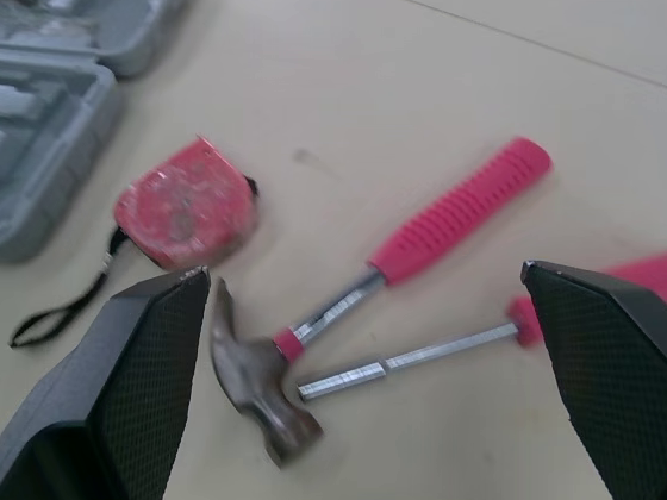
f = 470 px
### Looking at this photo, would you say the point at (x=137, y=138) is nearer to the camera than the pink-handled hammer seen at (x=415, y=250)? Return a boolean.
false

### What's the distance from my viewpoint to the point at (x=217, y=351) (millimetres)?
176 millimetres

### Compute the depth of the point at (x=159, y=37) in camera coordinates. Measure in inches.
11.1 inches

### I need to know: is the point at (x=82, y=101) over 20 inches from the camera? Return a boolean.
false

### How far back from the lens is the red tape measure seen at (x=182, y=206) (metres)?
0.215 metres

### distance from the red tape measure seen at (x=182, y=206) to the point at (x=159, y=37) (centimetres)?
13.5 centimetres

